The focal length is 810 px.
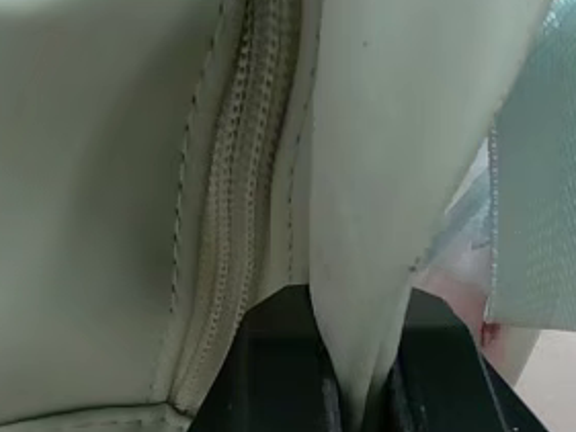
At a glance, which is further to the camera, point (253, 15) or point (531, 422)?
point (253, 15)

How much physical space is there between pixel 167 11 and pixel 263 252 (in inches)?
1.25

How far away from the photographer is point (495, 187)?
0.321 ft

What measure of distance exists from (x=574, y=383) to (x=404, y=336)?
0.166 m

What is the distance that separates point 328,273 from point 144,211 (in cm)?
3.6

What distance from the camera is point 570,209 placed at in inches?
4.06

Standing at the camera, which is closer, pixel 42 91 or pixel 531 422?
pixel 531 422

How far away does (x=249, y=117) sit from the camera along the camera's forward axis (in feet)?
0.310

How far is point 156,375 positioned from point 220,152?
34 mm

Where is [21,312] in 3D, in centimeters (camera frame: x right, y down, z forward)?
(-3.4, 1.2, 10.4)

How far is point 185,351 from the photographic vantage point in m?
0.108

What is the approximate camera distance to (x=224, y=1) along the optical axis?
0.291 feet

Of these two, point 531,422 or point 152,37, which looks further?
point 152,37

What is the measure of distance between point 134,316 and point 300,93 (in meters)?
0.037

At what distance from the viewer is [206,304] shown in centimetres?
10.5

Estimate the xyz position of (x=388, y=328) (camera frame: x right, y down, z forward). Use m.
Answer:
(0.009, 0.010, 0.070)

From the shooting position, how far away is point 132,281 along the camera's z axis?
0.342ft

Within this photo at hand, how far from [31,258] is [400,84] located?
5.5 cm

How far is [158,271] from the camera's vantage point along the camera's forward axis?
0.104m

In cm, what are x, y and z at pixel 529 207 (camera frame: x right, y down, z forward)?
(3.0, -0.1, 10.1)

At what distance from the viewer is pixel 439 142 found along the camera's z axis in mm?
66
